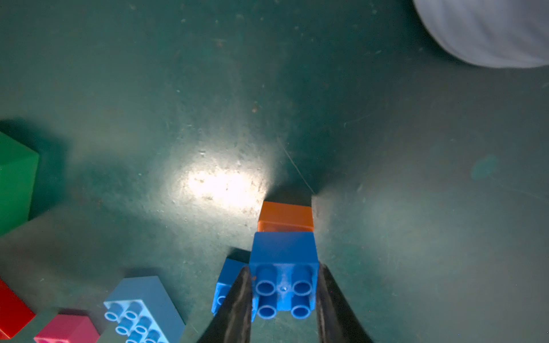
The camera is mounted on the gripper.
Operator: is the camera less than 20 centimetres away from the blue square brick located at [284, 258]
Yes or no?
Robot: yes
Operator: What's the z-distance of pixel [385, 254] from the camera?
Robot: 13.7 centimetres
Operator: Which is the more faraway one, pixel [164, 201] or pixel [289, 227]?
Robot: pixel [164, 201]
Operator: distance from camera to pixel [198, 295]?
Robot: 16.9 centimetres
Operator: How much further from the lens than pixel [101, 21] is pixel [383, 230]?
Robot: 3.3 centimetres
Operator: What is the distance between the camera and the orange brick located at [285, 216]?
Robot: 11.5 centimetres
Operator: How far off is pixel [424, 14] from whoever took this picture?
Robot: 8.5 centimetres
Operator: Measure the orange brick located at [285, 216] to the blue square brick located at [284, 258], straight line.
Robot: 2.8 centimetres
